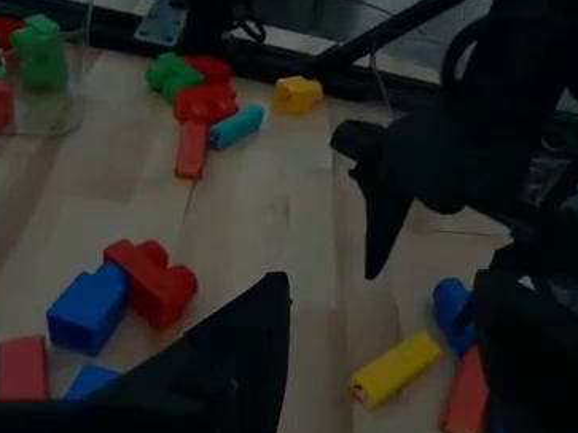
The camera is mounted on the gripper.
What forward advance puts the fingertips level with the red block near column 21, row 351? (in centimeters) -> 16.1
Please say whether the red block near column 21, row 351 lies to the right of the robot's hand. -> No
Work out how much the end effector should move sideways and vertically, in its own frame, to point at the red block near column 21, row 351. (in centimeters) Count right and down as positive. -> (-20.2, 12.8)
